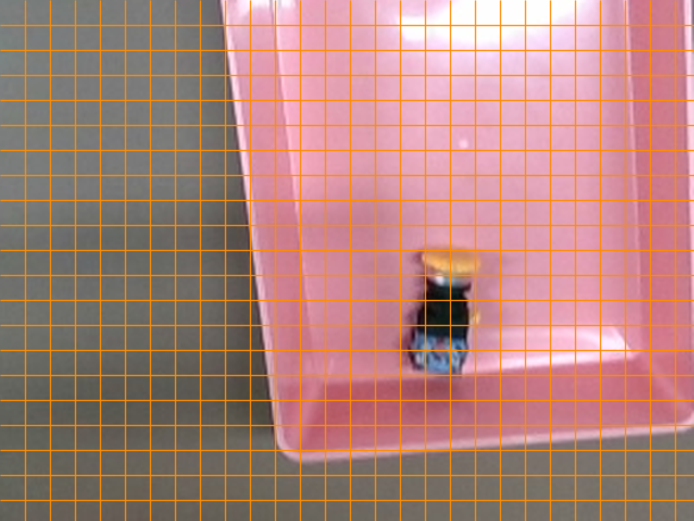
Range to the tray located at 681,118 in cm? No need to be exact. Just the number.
47

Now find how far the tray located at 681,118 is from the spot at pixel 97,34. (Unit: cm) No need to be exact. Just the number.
36

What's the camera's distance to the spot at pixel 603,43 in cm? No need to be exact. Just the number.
55

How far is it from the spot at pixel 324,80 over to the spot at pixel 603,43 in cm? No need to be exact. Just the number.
17

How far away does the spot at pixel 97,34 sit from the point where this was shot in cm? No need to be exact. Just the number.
58

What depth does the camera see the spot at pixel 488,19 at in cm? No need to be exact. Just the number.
55

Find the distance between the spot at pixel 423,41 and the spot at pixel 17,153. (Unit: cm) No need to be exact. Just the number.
27

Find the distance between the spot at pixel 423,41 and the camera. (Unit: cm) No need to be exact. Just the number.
56

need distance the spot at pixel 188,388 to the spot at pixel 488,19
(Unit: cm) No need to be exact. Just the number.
31

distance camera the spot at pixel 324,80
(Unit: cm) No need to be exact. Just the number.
57

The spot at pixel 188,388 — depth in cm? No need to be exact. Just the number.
63

